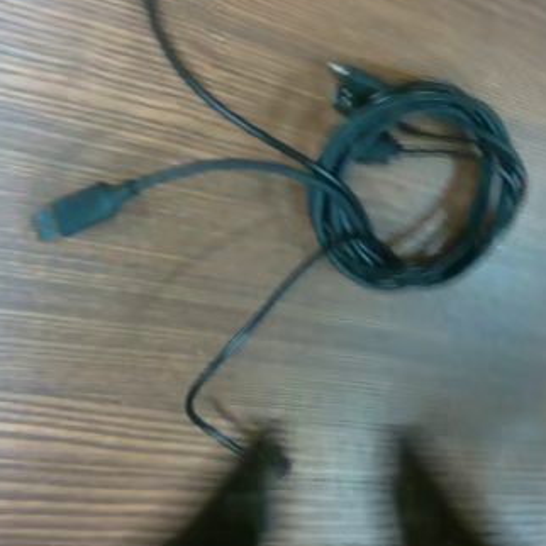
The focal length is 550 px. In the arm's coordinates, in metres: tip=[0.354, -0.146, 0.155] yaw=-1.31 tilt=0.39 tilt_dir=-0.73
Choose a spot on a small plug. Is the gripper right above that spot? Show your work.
Small plug: pixel (89, 207)
Where the gripper would land: (218, 241)
Error right in the image ≈ -0.050 m
Error up in the image ≈ 0.021 m
Image right, in the arm's axes = (cos(yaw), sin(yaw)) = (cos(-1.31), sin(-1.31)) = (0.258, -0.966)
Image up, in the arm's axes = (-sin(yaw), cos(yaw)) = (0.966, 0.258)
Move = error right · image right + error up · image up = -0.050 · (0.258, -0.966) + 0.021 · (0.966, 0.258) = (0.007, 0.054) m
Target = tip + move = (0.354, -0.146) + (0.007, 0.054) = (0.361, -0.092) m
Length of the move = √(0.007² + 0.054²) = 0.054 m
Lined up (within 0.02 m)? 0.054 ≥ 0.02, so no
